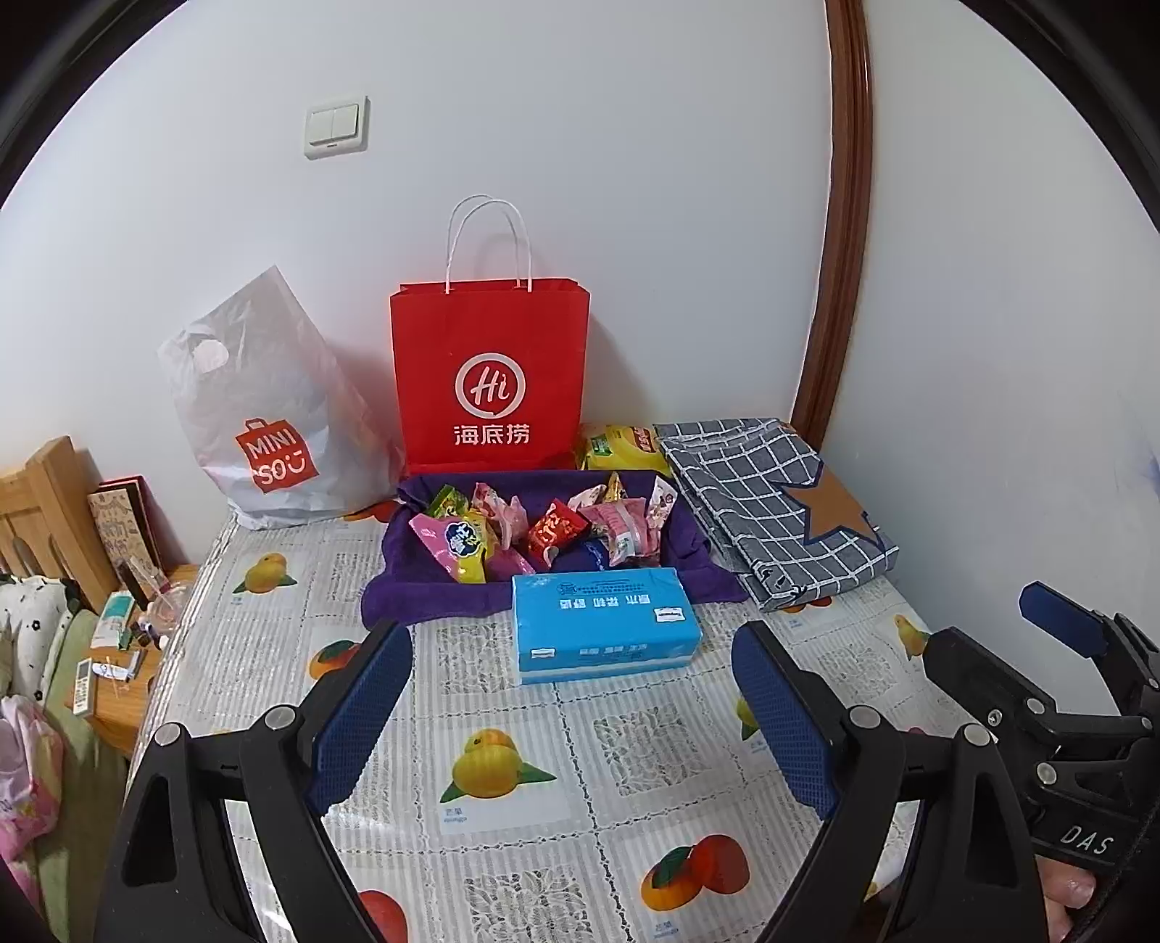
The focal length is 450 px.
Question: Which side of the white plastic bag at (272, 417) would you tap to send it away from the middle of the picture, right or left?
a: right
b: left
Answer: a: right

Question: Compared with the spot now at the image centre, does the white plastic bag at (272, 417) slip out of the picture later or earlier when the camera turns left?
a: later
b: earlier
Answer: a: later

